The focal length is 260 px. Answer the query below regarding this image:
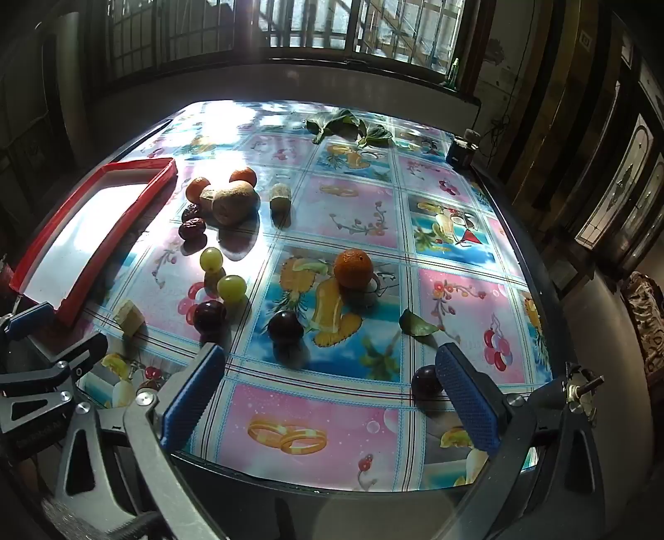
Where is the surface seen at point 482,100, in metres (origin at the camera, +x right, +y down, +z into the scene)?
(0.868, -0.983, 1.003)

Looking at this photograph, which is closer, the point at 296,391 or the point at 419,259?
the point at 296,391

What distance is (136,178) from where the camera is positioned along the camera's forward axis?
331 mm

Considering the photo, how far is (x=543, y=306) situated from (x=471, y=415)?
28.2 centimetres

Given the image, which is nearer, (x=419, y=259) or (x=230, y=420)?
(x=230, y=420)

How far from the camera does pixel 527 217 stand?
1.111m

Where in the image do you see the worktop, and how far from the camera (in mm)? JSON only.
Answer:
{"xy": [316, 416], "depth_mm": 162}

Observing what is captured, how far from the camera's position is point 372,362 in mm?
195

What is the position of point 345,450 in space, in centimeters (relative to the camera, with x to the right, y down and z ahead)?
(1.2, 12.2, 14.6)

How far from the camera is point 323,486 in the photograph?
12.9cm

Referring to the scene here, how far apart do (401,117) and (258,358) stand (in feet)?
4.788

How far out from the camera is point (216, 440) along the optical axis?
13.8 cm

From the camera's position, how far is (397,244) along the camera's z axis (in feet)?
0.946

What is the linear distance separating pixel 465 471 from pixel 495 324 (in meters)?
0.156

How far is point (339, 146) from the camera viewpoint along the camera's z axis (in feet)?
1.478

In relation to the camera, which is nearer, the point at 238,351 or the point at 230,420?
the point at 230,420

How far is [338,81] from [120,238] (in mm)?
1328

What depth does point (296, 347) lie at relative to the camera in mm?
197

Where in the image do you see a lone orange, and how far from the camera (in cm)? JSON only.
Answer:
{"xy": [353, 268], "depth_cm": 22.2}
